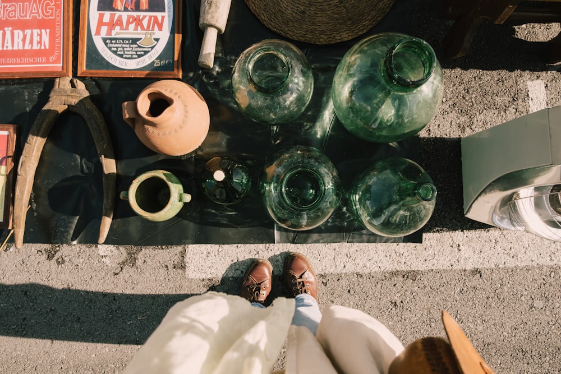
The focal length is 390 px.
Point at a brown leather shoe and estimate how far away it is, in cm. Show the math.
Pixel: (299, 276)
Endpoints: (290, 253), (316, 300)
Apparent size = sqrt((316 - 290)^2 + (300 - 253)^2) = 54 px
Real size: about 19.8 cm
Distance from the camera = focal length * real size / apparent size = 390 * 19.8 / 54 = 143.0 cm
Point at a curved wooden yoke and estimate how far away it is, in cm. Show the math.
Pixel: (37, 141)
Endpoints: (20, 246), (79, 80)
Apparent size = sqrt((79 - 20)^2 + (246 - 80)^2) = 176 px
Real size: about 57.5 cm
Distance from the camera = focal length * real size / apparent size = 390 * 57.5 / 176 = 127.4 cm
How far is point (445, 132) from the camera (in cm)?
148.1
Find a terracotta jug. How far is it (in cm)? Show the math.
Pixel: (169, 118)
Endpoints: (122, 104), (207, 129)
Apparent size = sqrt((207 - 122)^2 + (129 - 104)^2) = 89 px
Real size: about 25.2 cm
Distance from the camera = focal length * real size / apparent size = 390 * 25.2 / 89 = 110.4 cm
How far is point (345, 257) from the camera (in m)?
1.496
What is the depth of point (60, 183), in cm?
133.9
